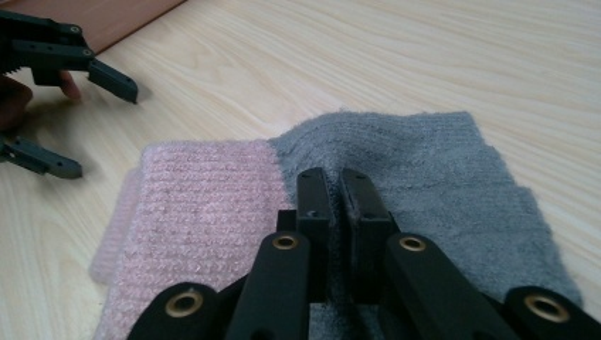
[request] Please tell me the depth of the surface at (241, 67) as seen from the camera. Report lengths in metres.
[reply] 0.283 m
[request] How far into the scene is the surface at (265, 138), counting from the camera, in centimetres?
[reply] 22.8 cm
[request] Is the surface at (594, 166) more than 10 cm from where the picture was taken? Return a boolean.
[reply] true
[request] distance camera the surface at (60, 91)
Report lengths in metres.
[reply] 0.313 m
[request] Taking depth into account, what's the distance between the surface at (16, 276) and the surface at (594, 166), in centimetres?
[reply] 35.7 cm
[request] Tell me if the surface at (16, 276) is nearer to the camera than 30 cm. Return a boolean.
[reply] true
